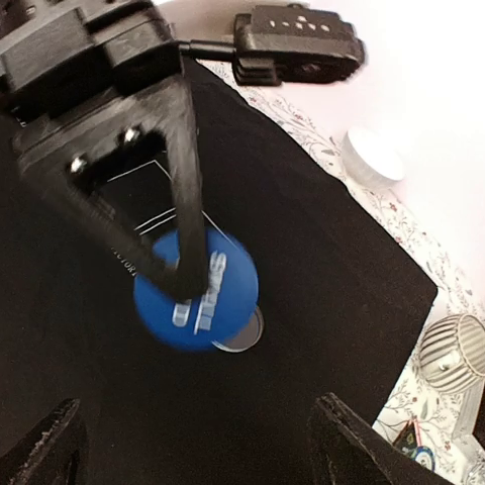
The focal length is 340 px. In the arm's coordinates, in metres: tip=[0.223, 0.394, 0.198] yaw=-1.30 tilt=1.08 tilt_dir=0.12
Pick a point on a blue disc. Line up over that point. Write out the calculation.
Blue disc: pixel (188, 325)
Spot straight below the gripper: (135, 438)
Gap right in the picture ≈ -0.001 m
Gap up in the picture ≈ 0.033 m
Picture right, in the arm's axes = (cos(yaw), sin(yaw)) = (cos(-1.30), sin(-1.30)) = (0.267, -0.964)
Picture up, in the arm's axes = (-sin(yaw), cos(yaw)) = (0.964, 0.267)
Move = gap right × picture right + gap up × picture up = -0.001 × (0.267, -0.964) + 0.033 × (0.964, 0.267) = (0.032, 0.010) m
Goal = tip + move = (0.223, 0.394) + (0.032, 0.010) = (0.255, 0.404) m
Distance to move = √(0.032² + 0.010²) = 0.034 m
Lined up already (within 0.02 m)? 0.034 ≥ 0.02, so no
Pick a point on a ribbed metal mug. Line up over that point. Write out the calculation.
Ribbed metal mug: pixel (456, 353)
Spot straight below the gripper: (135, 438)
Gap right in the picture ≈ 0.339 m
Gap up in the picture ≈ 0.053 m
Picture right, in the arm's axes = (cos(yaw), sin(yaw)) = (cos(-1.30), sin(-1.30)) = (0.267, -0.964)
Picture up, in the arm's axes = (-sin(yaw), cos(yaw)) = (0.964, 0.267)
Move = gap right × picture right + gap up × picture up = 0.339 × (0.267, -0.964) + 0.053 × (0.964, 0.267) = (0.142, -0.313) m
Goal = tip + move = (0.223, 0.394) + (0.142, -0.313) = (0.365, 0.081) m
Distance to move = √(0.142² + (-0.313)²) = 0.344 m
Lined up already (within 0.02 m)? 0.344 ≥ 0.02, so no
